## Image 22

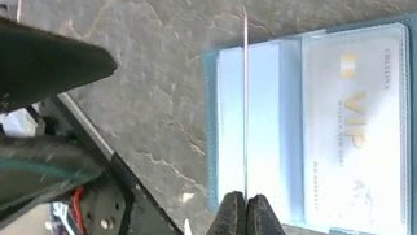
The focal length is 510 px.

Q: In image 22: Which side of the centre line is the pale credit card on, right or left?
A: right
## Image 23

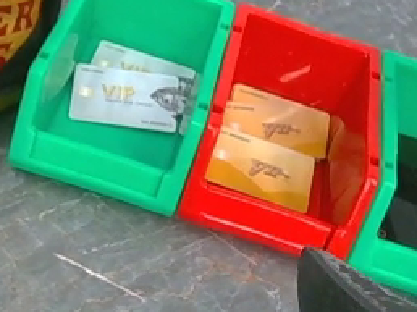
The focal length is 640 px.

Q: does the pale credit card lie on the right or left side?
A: left
